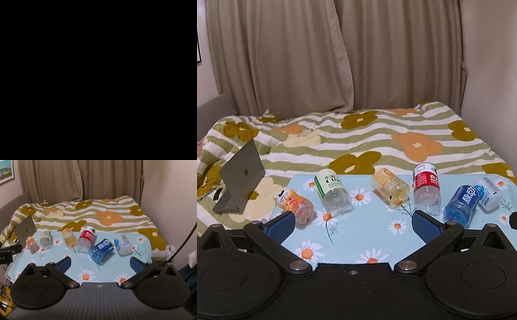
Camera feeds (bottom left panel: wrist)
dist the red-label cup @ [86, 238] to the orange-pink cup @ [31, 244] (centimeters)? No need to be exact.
Somewhere around 29 centimeters.

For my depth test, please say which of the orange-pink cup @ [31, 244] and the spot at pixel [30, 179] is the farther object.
The spot at pixel [30, 179] is further.

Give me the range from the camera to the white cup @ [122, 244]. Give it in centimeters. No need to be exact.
I'd say 35 centimeters.

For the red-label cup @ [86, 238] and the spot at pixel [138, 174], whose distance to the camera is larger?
The spot at pixel [138, 174] is farther.

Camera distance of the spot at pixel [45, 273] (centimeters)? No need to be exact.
The spot at pixel [45, 273] sits about 8 centimeters away.

